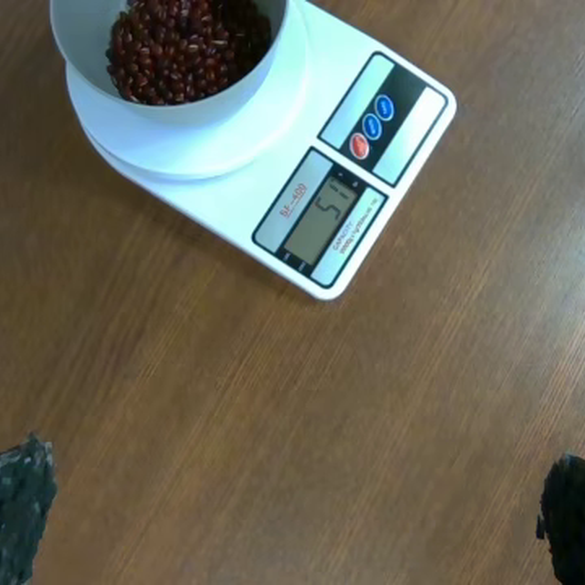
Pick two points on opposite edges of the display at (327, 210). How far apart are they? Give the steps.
Real size ≈ 5.2 cm
Endpoints: (298, 257), (344, 184)
Size in the image = sqrt((344 - 298)^2 + (257 - 184)^2) = 86 px
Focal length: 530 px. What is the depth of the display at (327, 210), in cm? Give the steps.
Distance from the camera = focal length * real size / size in the image = 530 * 5.2 / 86 = 32.0 cm
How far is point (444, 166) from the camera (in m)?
0.335
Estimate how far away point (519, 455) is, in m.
0.310
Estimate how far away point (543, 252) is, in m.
0.326
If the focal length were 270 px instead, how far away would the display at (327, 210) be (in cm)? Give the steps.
Distance from the camera = focal length * real size / size in the image = 270 * 5.2 / 86 = 16.3 cm
